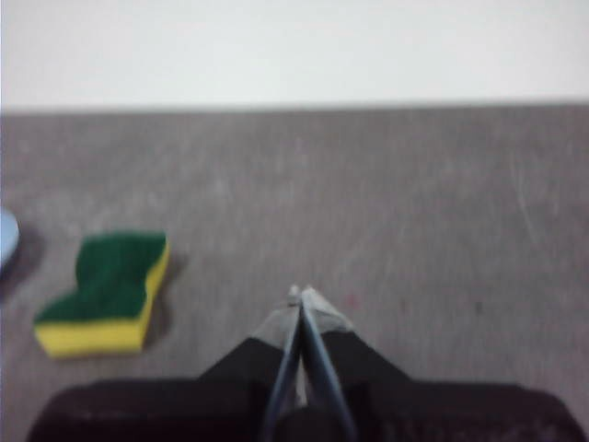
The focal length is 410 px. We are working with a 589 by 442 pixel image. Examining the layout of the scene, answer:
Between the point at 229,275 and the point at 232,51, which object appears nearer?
the point at 229,275

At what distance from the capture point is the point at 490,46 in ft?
2.287

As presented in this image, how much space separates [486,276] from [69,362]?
0.310 metres

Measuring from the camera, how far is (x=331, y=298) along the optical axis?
1.042 feet

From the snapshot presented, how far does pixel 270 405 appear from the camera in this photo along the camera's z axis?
7.7 centimetres

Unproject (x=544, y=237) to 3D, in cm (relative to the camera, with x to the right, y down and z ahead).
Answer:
(21.7, 1.5, 37.3)

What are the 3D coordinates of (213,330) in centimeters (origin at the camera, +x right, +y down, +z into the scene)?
(-6.3, 7.9, 29.6)

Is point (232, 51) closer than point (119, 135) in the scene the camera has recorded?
No

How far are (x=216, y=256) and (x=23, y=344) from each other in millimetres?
153

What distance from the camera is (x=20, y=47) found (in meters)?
0.777

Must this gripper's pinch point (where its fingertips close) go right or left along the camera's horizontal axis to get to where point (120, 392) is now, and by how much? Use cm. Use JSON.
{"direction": "left", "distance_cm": 2.4}

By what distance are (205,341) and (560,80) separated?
73.7cm

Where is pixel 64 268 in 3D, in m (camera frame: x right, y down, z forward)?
(-0.208, 0.043, 0.367)

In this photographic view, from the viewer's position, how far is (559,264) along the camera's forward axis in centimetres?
34.0

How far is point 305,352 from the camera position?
11.5 centimetres

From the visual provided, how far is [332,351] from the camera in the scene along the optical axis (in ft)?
0.298

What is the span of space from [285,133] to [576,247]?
16.29 inches

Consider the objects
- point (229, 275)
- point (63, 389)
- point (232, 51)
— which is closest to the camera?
point (63, 389)

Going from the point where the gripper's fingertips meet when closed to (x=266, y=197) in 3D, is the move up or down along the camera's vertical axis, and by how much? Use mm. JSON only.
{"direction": "up", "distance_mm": 51}

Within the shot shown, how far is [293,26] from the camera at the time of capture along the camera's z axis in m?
0.710

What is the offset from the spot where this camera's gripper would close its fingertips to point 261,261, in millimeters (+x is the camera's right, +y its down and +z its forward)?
(-35, 10, 229)

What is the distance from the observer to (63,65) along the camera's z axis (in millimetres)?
789

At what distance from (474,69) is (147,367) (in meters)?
0.697

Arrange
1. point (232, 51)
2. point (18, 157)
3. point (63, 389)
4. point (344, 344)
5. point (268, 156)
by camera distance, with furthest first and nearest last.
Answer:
point (232, 51), point (18, 157), point (268, 156), point (63, 389), point (344, 344)

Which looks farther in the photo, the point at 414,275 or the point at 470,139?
the point at 470,139

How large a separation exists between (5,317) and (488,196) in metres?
0.451

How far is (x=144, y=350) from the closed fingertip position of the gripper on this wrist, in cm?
19.4
